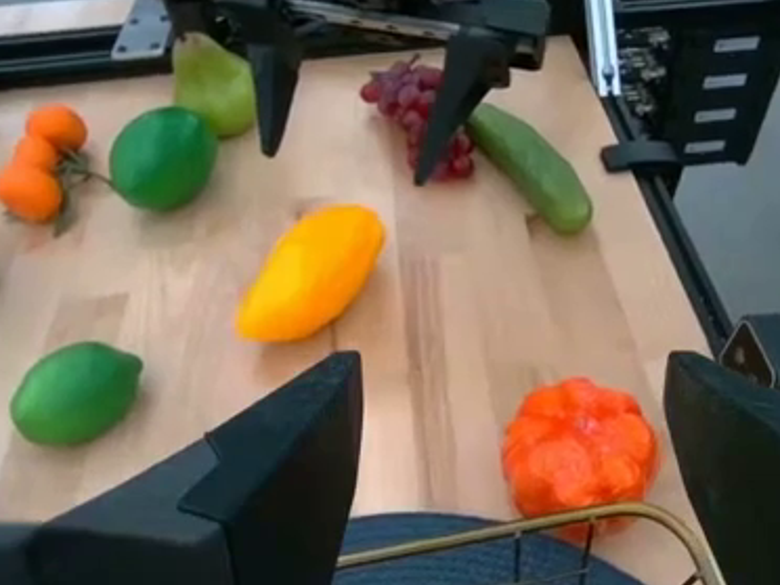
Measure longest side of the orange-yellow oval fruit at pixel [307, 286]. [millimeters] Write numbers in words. one hundred millimetres
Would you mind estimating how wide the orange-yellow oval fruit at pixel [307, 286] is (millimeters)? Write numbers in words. fifty-six millimetres
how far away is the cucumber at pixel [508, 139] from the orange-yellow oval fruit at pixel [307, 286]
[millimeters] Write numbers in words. one hundred ninety-eight millimetres
